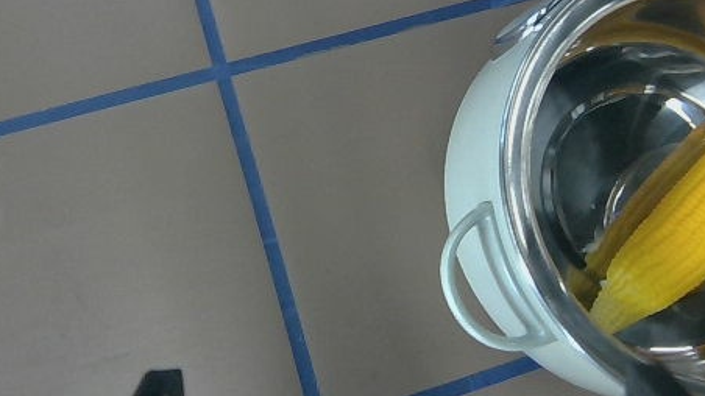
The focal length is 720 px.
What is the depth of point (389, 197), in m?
0.474
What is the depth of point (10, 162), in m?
0.461
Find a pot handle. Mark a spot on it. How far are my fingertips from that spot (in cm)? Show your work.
Where the fingertips would meet: pixel (398, 383), depth: about 16.0 cm
Pot handle: pixel (479, 219), depth: about 35.5 cm
Ahead = object depth - fingertip depth = 35.5 - 16.0 = 19.5 cm
Right of the fingertips: about 5.4 cm
Down from the fingertips: about -1.0 cm
Straight-line distance = sqrt(ahead^2 + right^2 + down^2) = sqrt(19.5^2 + 5.4^2 + (-1.0)^2) = 20.3 cm
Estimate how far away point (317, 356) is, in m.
0.452
